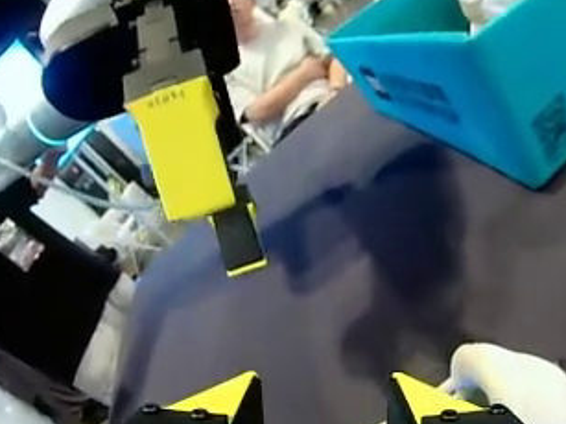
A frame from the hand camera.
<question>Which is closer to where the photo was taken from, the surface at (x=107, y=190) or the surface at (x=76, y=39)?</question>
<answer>the surface at (x=76, y=39)</answer>
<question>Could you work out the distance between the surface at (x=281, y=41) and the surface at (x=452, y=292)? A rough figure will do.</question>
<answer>137 cm</answer>
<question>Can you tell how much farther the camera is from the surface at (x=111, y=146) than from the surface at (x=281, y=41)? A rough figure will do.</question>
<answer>308 cm</answer>
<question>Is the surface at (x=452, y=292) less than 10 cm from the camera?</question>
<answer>no</answer>
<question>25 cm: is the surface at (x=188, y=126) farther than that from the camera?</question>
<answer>no</answer>
